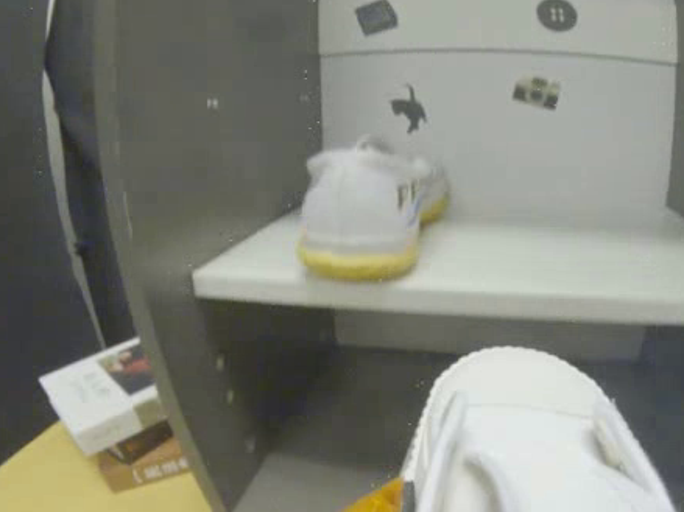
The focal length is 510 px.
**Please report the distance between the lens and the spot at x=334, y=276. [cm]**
about 28.1cm

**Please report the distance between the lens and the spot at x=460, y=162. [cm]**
about 48.1cm

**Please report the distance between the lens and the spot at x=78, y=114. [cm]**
about 88.5cm

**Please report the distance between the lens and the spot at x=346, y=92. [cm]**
about 49.1cm

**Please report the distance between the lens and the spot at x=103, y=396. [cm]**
about 51.9cm

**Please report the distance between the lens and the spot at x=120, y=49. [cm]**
about 23.5cm

